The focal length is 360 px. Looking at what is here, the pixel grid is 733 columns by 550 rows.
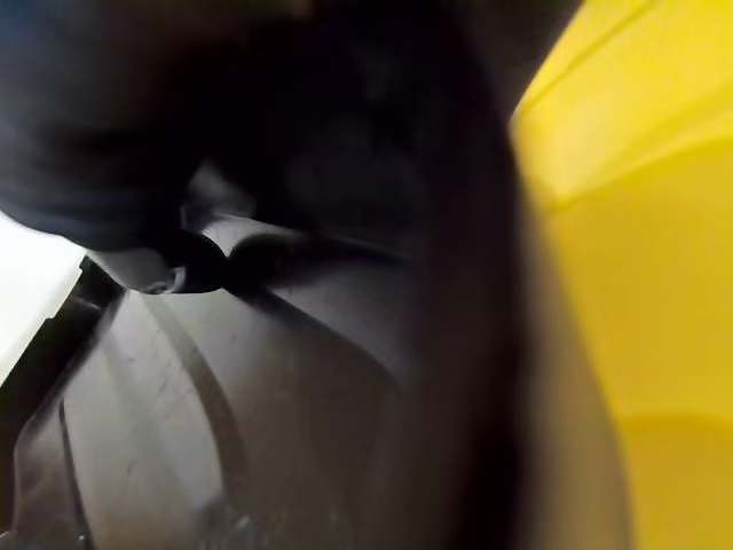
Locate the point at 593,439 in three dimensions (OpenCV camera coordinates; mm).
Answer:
(54, 32, 79)

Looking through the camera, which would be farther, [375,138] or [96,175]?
[375,138]

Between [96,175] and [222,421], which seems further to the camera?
[222,421]

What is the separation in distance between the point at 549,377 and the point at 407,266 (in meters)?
0.047

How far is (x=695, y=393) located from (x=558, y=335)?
0.117 ft

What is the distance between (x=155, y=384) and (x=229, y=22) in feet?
0.401

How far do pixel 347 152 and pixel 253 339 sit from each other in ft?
0.220

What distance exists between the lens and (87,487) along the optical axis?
151 millimetres

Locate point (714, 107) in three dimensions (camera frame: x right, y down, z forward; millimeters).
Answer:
(110, -56, 106)

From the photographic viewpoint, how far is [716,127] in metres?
0.105

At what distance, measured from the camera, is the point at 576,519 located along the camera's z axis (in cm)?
6.8

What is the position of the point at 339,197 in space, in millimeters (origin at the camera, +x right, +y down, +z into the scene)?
(-3, -30, 115)

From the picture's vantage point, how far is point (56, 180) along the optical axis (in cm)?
6.8

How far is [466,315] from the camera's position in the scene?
0.327 ft

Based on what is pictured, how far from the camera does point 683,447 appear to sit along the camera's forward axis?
0.087 metres

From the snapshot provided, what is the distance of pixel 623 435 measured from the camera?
77 millimetres

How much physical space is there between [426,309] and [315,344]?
3.4cm

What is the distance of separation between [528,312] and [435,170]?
0.172 feet

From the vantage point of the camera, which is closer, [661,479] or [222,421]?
[661,479]

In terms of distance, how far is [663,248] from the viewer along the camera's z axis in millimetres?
106

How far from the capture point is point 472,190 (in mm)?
115
